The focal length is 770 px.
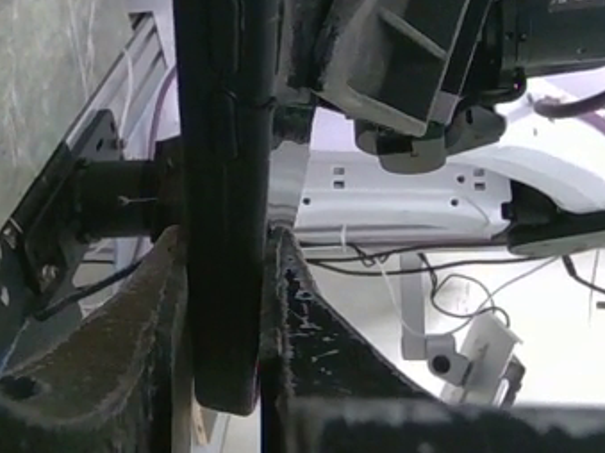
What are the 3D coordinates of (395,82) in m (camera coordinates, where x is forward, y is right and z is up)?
(0.206, 0.025, 0.039)

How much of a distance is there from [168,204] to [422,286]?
20.01 inches

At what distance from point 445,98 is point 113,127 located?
51.2 cm

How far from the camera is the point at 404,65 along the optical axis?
20.8cm

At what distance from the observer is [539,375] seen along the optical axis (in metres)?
1.17

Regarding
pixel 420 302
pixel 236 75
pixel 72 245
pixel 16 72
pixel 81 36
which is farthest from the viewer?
pixel 420 302

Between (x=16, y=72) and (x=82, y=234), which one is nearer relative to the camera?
(x=16, y=72)

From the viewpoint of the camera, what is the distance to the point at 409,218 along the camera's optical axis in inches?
22.71

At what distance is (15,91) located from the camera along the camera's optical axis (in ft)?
1.75

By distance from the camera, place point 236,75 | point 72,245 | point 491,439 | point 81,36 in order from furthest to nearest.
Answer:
point 81,36, point 72,245, point 236,75, point 491,439

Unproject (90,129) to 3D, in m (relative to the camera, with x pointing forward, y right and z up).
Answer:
(0.649, -0.182, 0.084)

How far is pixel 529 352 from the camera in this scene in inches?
43.97

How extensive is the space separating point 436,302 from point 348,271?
0.13 metres

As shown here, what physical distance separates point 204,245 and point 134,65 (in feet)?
2.27

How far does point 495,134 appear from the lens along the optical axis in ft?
1.27

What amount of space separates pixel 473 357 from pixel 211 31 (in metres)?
0.96

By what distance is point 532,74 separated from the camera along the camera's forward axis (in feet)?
1.08

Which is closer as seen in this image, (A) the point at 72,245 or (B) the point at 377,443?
(B) the point at 377,443

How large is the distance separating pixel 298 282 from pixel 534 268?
0.93 meters

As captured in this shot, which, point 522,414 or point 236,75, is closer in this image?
point 522,414

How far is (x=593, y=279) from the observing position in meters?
0.95

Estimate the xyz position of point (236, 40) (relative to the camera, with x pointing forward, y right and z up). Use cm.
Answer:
(9.3, -0.8, 2.3)

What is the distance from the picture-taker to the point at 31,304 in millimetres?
549
